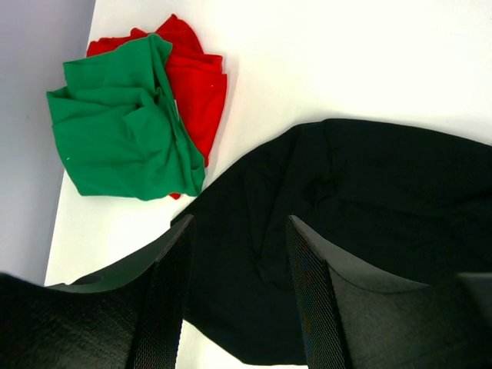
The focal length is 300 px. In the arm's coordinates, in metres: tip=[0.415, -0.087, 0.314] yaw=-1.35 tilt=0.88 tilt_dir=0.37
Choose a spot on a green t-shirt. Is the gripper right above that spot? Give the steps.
Green t-shirt: at (124, 130)
Going straight down, the gripper lands at: (276, 197)
Error right in the picture ≈ -0.207 m
Error up in the picture ≈ 0.094 m
Picture right, in the arm's axes = (cos(yaw), sin(yaw)) = (cos(-1.35), sin(-1.35)) = (0.219, -0.976)
Picture up, in the arm's axes = (-sin(yaw), cos(yaw)) = (0.976, 0.219)
Move = error right · picture right + error up · picture up = -0.207 · (0.219, -0.976) + 0.094 · (0.976, 0.219) = (0.046, 0.223) m
New position = tip + move = (0.415, -0.087) + (0.046, 0.223) = (0.461, 0.136) m
Length of the move = √(0.046² + 0.223²) = 0.228 m
Lined up (within 0.02 m)? 0.228 ≥ 0.02, so no
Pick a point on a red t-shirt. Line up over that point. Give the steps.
Red t-shirt: at (196, 76)
Going straight down, the gripper lands at: (276, 197)
Error right in the picture ≈ -0.104 m
Error up in the picture ≈ 0.163 m
Picture right, in the arm's axes = (cos(yaw), sin(yaw)) = (cos(-1.35), sin(-1.35)) = (0.219, -0.976)
Picture up, in the arm's axes = (-sin(yaw), cos(yaw)) = (0.976, 0.219)
Move = error right · picture right + error up · picture up = -0.104 · (0.219, -0.976) + 0.163 · (0.976, 0.219) = (0.136, 0.137) m
New position = tip + move = (0.415, -0.087) + (0.136, 0.137) = (0.551, 0.050) m
Length of the move = √(0.136² + 0.137²) = 0.193 m
Lined up to begin with (within 0.02 m)? 0.193 ≥ 0.02, so no
